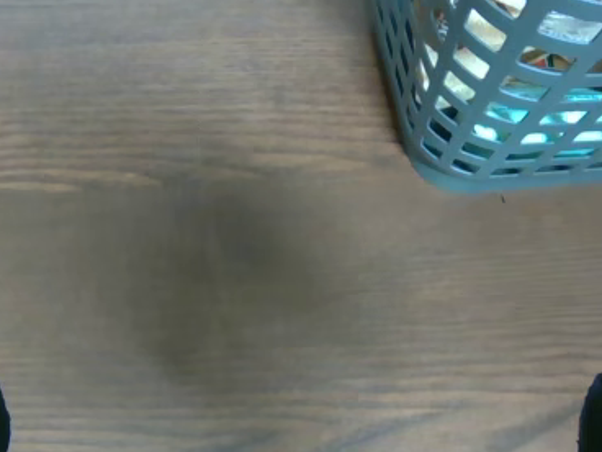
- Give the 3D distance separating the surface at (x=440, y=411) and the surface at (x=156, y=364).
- Approx. 7.2 inches.
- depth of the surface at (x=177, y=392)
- Approx. 13.1 inches.
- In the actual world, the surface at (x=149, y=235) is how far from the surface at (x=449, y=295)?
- Approx. 8.5 inches.
